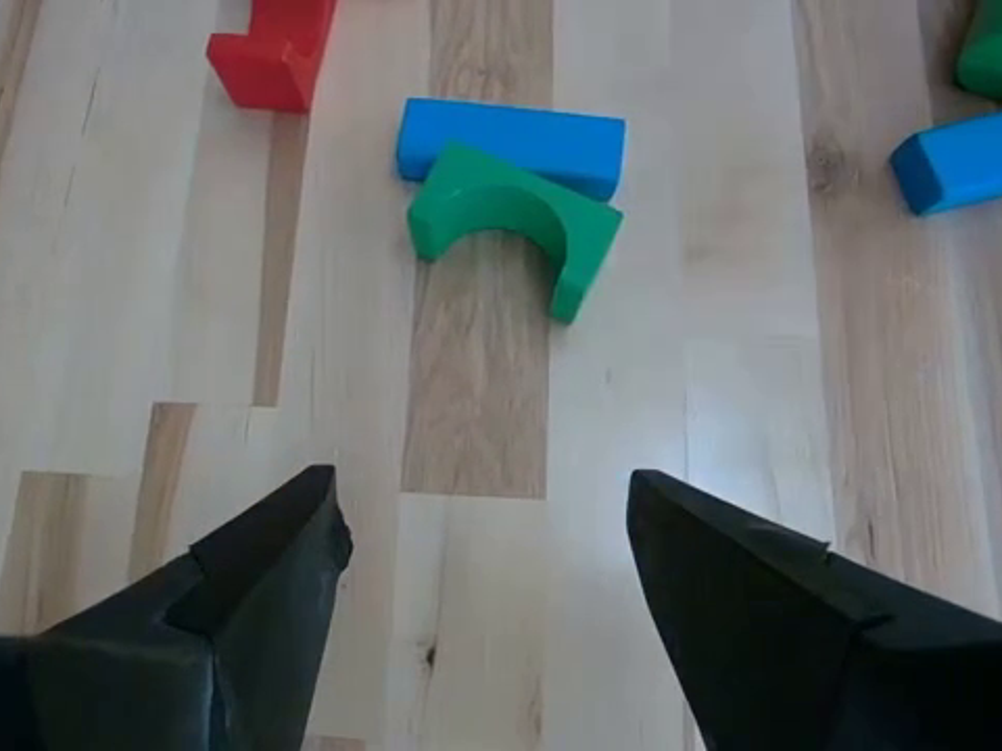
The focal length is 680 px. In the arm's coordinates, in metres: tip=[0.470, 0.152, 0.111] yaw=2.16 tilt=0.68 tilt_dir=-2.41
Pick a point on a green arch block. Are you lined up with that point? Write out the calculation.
Green arch block: pixel (512, 215)
Spot straight below the gripper: (503, 540)
Error right in the image ≈ 0.005 m
Error up in the image ≈ 0.103 m
Image right, in the arm's axes = (cos(yaw), sin(yaw)) = (cos(2.16), sin(2.16)) = (-0.556, 0.831)
Image up, in the arm's axes = (-sin(yaw), cos(yaw)) = (-0.831, -0.556)
Move = error right × image right + error up × image up = 0.005 × (-0.556, 0.831) + 0.103 × (-0.831, -0.556) = (-0.088, -0.053) m
Goal = tip + move = (0.470, 0.152) + (-0.088, -0.053) = (0.382, 0.099) m
Length of the move = √((-0.088)² + (-0.053)²) = 0.103 m
Lined up (within 0.02 m)? 0.103 ≥ 0.02, so no
